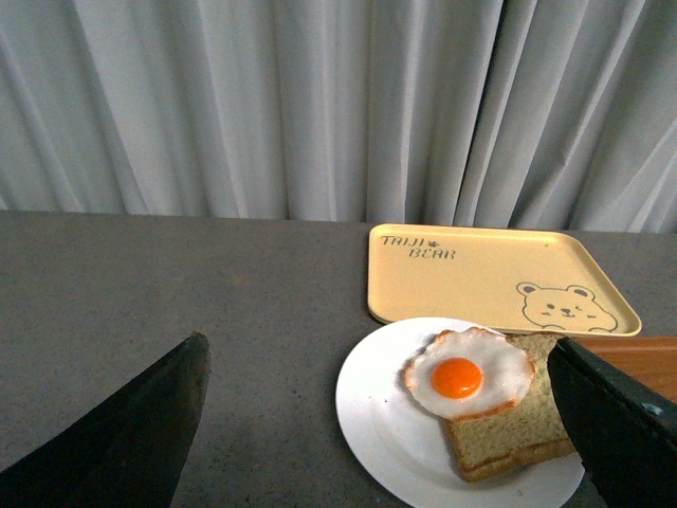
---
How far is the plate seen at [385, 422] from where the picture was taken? ~36.0 cm.
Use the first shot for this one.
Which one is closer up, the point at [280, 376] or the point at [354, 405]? The point at [354, 405].
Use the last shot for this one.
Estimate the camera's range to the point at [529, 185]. ~64.8 cm.
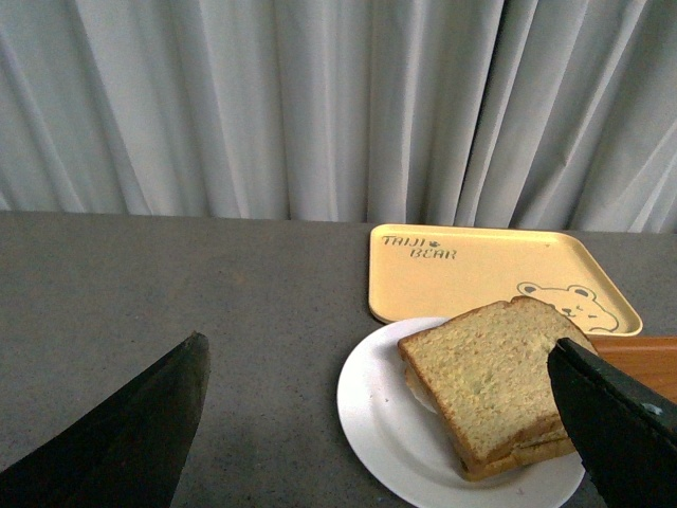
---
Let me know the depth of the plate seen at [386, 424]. ~35.7 cm.
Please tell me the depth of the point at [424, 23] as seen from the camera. ~53.2 cm.
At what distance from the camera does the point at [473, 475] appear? ~31.1 cm.
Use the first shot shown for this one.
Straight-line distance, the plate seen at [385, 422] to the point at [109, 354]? ~29.3 cm.
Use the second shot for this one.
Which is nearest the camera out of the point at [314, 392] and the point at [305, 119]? The point at [314, 392].
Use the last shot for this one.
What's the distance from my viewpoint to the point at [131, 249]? ~63.4 cm.
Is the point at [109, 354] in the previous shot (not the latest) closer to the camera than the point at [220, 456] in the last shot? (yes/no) No.
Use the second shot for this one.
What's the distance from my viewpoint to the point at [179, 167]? ~68.2 cm.
